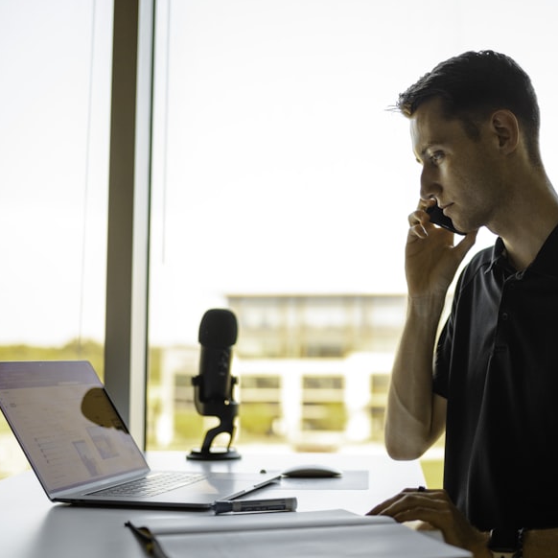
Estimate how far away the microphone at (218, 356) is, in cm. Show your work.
Edge pixels: (217, 308), (213, 416)
Real size across the line of sight ≈ 28.5 cm
Apparent size = √((217 − 213)² + (416 − 308)²) = 108 px
Focal length ≈ 760 px
Distance = focal length × real size ÷ apparent size = 760 × 28.5 ÷ 108 = 200.6 cm
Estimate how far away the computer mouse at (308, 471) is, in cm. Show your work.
Edge pixels: (281, 473), (341, 473)
Real size across the line of sight ≈ 12.9 cm
Apparent size = 341 − 281 = 60 px
Distance = focal length × real size ÷ apparent size = 760 × 12.9 ÷ 60 = 163.4 cm
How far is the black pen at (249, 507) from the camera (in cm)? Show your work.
Edge pixels: (212, 508), (297, 504)
Real size across the line of sight ≈ 13.3 cm
Apparent size = √((297 − 212)² + (508 − 504)²) = 85 px
Distance = focal length × real size ÷ apparent size = 760 × 13.3 ÷ 85 = 118.9 cm
